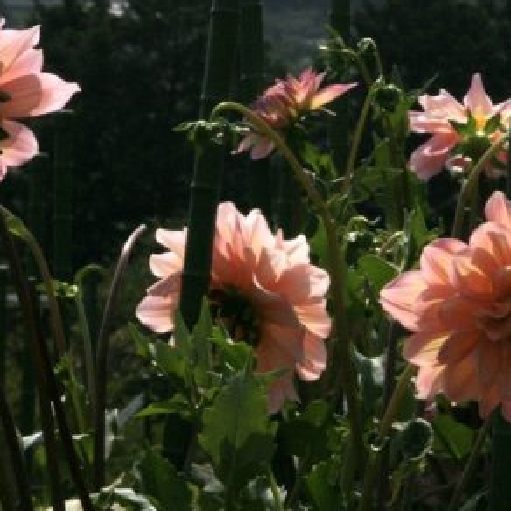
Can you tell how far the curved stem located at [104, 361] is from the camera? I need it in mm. roughly 2416 millimetres
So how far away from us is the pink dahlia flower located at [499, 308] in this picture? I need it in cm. roughly 231.3 centimetres
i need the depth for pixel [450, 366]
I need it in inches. roughly 92.3 inches
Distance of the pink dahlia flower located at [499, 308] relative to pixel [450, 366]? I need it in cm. roughly 6.1 centimetres
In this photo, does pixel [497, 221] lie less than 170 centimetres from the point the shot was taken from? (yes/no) no
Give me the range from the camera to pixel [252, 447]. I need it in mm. roughly 2363 millimetres
